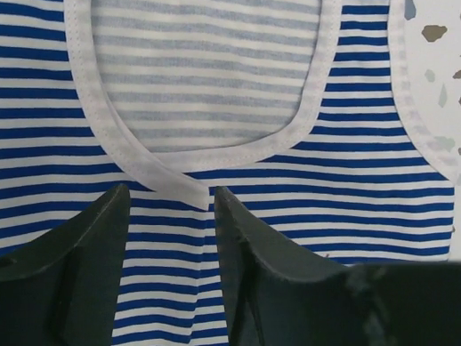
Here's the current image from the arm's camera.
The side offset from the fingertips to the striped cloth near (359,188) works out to 11.7 cm to the right.
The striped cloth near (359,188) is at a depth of 22.1 cm.
